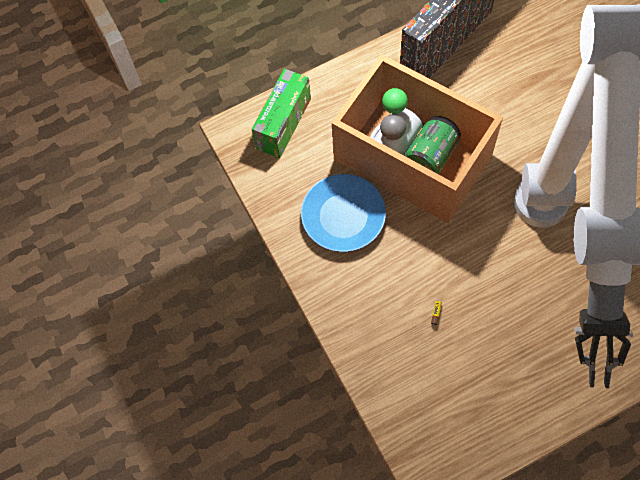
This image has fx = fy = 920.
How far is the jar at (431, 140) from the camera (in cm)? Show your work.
Real size ≈ 8.3 cm
Endpoints: (419, 132), (451, 153)
Apparent size = √((451 − 419)² + (153 − 132)²) = 38 px
Depth = focal length × real size / apparent size = 920 × 8.3 / 38 = 200.9 cm
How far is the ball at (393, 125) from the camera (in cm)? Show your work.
Real size ≈ 5.3 cm
Endpoints: (393, 114), (393, 139)
Apparent size = 139 − 114 = 25 px
Depth = focal length × real size / apparent size = 920 × 5.3 / 25 = 195.0 cm
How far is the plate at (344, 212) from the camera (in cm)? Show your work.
Real size ≈ 18.5 cm
Endpoints: (301, 212), (385, 212)
Apparent size = 385 − 301 = 84 px
Depth = focal length × real size / apparent size = 920 × 18.5 / 84 = 202.6 cm
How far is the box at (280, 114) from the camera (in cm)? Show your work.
Real size ≈ 19.1 cm
Endpoints: (262, 150), (301, 75)
Apparent size = √((301 − 262)² + (150 − 75)²) = 85 px
Depth = focal length × real size / apparent size = 920 × 19.1 / 85 = 206.7 cm
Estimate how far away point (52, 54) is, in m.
3.333
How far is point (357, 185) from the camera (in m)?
2.052
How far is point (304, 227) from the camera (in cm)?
200.9
